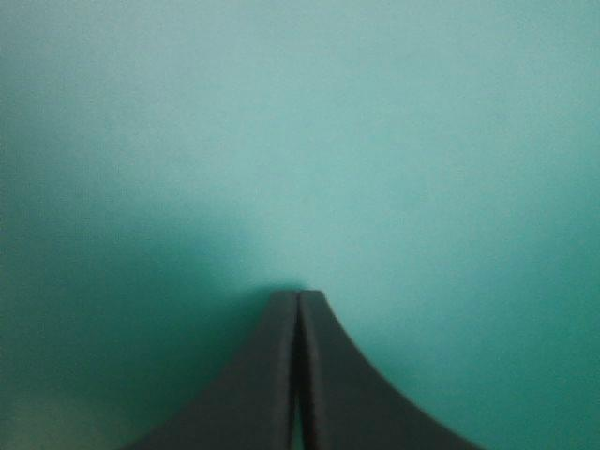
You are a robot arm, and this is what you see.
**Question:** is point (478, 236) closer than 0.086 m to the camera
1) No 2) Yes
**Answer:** 1

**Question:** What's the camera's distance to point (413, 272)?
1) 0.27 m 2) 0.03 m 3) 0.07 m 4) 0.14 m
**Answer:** 4

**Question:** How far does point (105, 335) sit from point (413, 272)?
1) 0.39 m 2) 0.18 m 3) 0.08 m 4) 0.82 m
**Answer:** 3

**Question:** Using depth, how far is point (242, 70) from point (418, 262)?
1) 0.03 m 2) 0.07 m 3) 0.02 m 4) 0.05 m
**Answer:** 2

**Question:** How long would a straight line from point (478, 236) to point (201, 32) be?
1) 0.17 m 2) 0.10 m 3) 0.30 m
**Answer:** 2

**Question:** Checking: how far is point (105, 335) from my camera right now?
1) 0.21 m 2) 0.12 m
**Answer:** 2

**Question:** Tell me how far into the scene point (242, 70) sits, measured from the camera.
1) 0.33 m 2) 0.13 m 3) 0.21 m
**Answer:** 2

